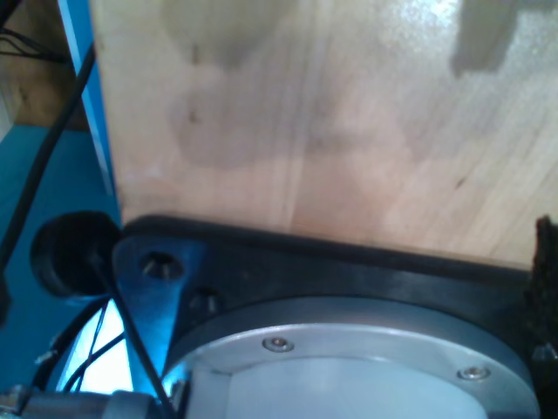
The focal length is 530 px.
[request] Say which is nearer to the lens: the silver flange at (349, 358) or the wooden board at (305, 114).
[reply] Should be the wooden board.
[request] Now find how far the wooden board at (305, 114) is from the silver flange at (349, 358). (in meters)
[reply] approx 0.068 meters
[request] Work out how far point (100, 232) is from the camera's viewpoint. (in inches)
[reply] Close to 5.9 inches.
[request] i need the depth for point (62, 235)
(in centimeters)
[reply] Looks like 14.5 centimeters.
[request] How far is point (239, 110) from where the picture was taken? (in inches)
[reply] It's 4.3 inches away.
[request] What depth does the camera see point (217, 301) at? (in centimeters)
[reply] About 14.8 centimeters.
